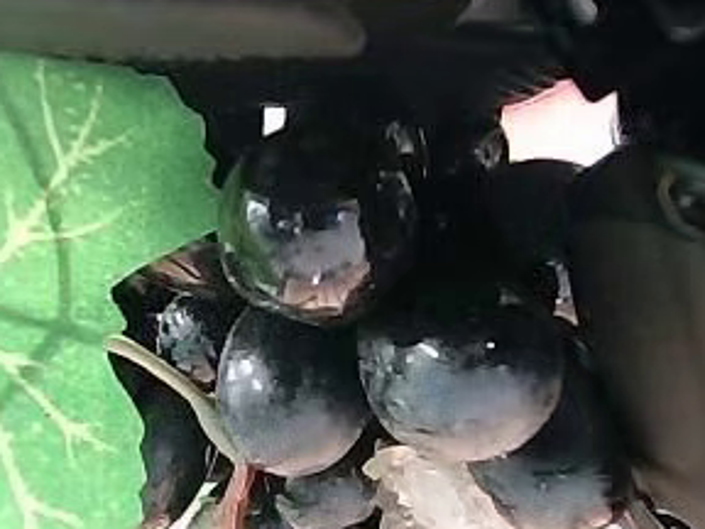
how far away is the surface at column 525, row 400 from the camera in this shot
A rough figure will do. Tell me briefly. Approximately 80 mm.
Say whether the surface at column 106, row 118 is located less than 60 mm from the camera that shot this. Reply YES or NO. NO
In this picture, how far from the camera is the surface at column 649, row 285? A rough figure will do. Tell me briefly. It's about 77 mm away.
